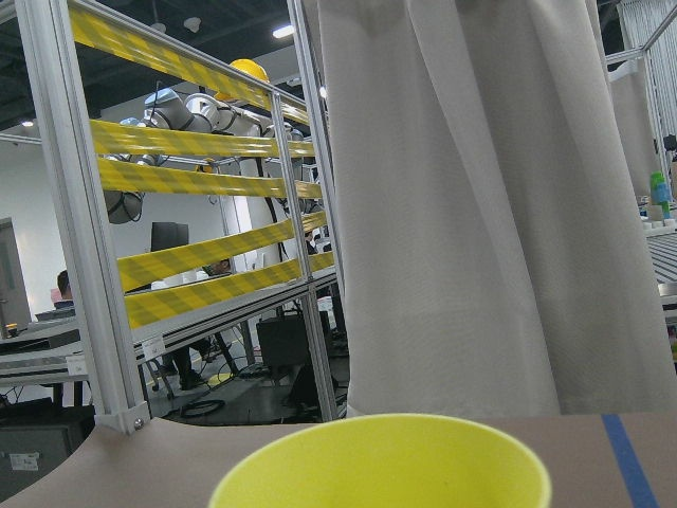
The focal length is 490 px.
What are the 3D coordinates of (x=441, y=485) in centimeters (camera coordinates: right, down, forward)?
(3.6, 7.9, 17.0)

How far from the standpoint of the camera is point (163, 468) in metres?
0.382

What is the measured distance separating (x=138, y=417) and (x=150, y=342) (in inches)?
38.01

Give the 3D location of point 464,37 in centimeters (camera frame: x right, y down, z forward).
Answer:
(22.3, -38.6, 86.7)

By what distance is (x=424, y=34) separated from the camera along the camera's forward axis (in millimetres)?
819

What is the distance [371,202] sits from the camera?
0.952m

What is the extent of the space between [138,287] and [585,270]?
1.120 m

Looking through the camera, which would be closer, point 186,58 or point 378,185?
point 378,185

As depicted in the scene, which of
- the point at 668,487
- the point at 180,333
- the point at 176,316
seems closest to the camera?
the point at 668,487

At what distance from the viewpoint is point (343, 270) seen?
0.999m

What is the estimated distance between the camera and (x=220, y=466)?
1.211 ft

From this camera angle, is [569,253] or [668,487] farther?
[569,253]

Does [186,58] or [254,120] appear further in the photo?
[254,120]

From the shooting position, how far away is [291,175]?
90.68 inches

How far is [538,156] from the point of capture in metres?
0.838

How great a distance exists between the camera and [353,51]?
37.43 inches

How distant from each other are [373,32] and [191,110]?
3.937ft

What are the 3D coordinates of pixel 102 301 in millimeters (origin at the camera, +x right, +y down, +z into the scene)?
(-205, 39, 427)

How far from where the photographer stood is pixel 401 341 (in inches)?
37.49

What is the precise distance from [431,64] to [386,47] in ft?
0.612

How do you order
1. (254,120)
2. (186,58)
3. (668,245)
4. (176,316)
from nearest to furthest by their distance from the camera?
(668,245)
(176,316)
(186,58)
(254,120)

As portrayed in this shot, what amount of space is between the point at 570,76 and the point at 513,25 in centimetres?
16.4

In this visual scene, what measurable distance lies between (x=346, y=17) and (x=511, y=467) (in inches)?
37.64
